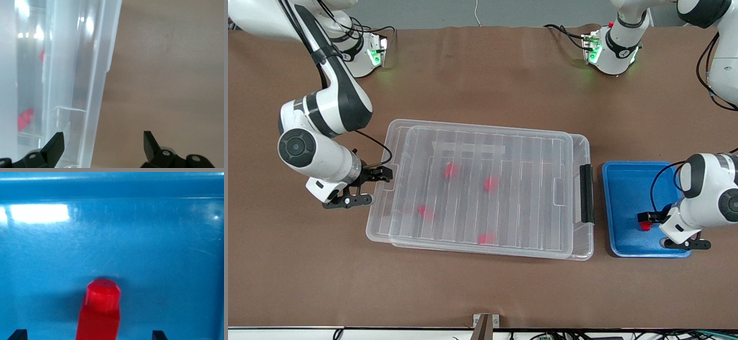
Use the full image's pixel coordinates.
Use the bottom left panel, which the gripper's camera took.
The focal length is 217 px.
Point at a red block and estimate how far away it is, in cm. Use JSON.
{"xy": [97, 321], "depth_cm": 17.1}
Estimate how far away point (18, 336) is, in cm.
13.8
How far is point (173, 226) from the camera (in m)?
0.176
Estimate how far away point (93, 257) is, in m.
0.186
